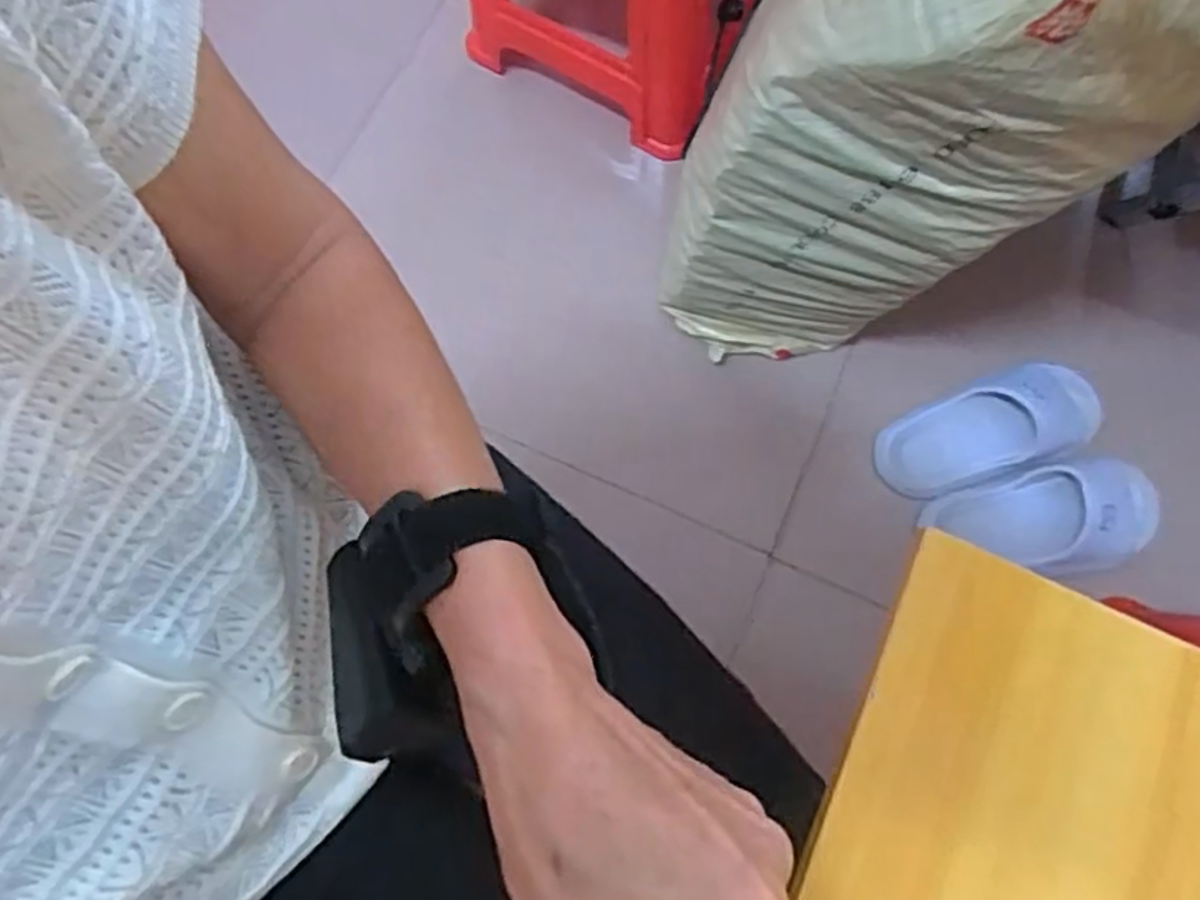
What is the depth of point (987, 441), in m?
0.84
